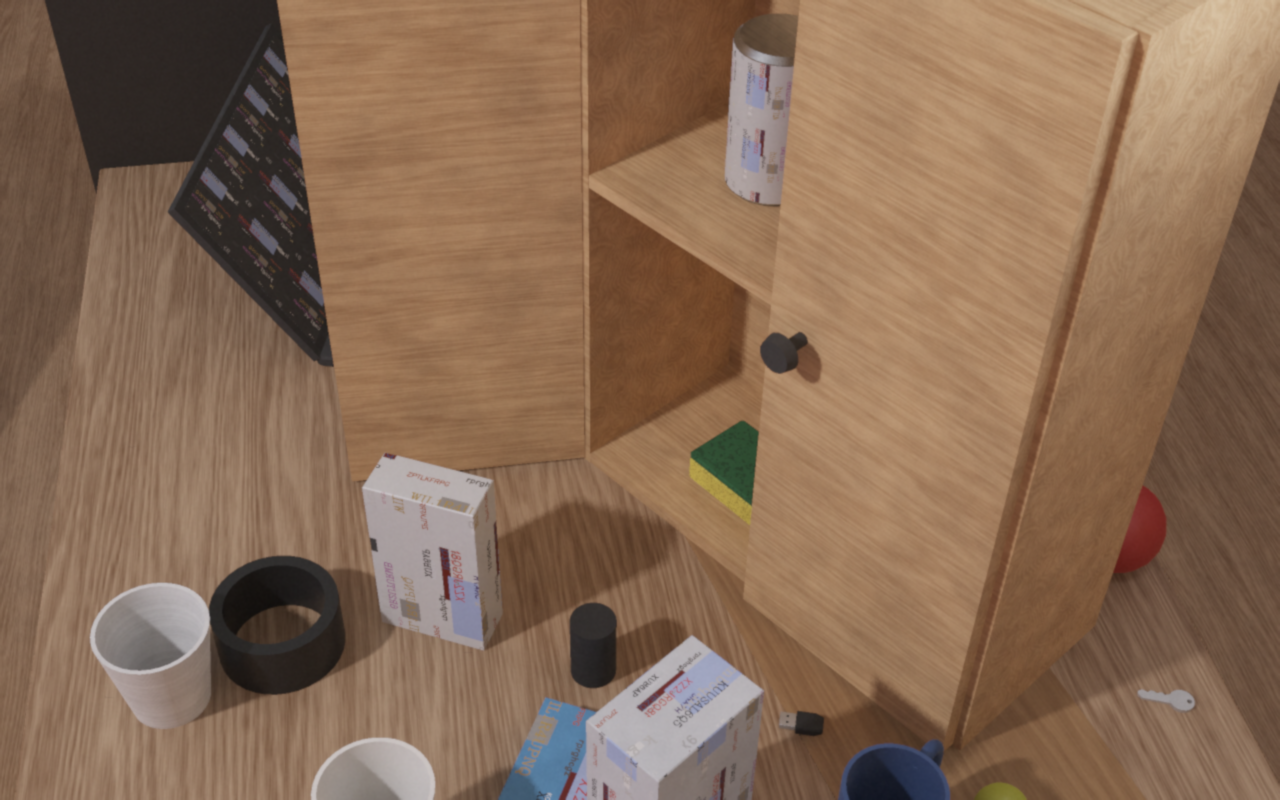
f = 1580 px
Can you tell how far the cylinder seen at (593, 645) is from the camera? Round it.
115 cm
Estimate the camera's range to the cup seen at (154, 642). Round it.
117 cm
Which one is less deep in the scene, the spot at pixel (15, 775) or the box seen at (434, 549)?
the box seen at (434, 549)
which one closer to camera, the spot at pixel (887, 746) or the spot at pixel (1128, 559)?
the spot at pixel (887, 746)
